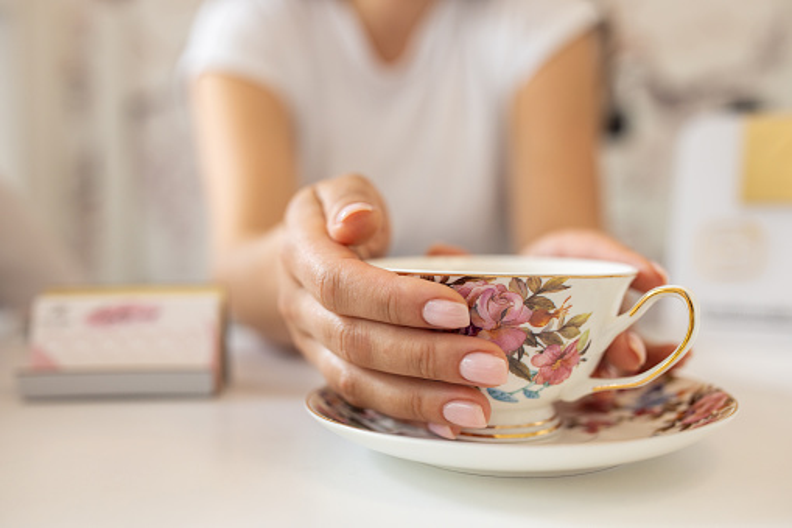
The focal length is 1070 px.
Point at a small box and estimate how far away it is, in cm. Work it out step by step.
Pixel: (126, 341)
Endpoints: (30, 349), (224, 334)
Size in the image = √((224 - 30)² + (349 - 334)²) = 195 px
Actual size ≈ 8.8 cm
Distance from the camera = focal length · actual size / size in the image = 1070 · 8.8 / 195 = 48.3 cm
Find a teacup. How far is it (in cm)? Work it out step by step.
Pixel: (545, 330)
Endpoints: (371, 262), (679, 359)
Size in the image = √((679 - 371)² + (359 - 262)²) = 323 px
Actual size ≈ 11.3 cm
Distance from the camera = focal length · actual size / size in the image = 1070 · 11.3 / 323 = 37.4 cm
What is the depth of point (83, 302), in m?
0.502
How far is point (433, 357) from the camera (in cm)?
36.6
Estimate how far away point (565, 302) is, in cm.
36.9
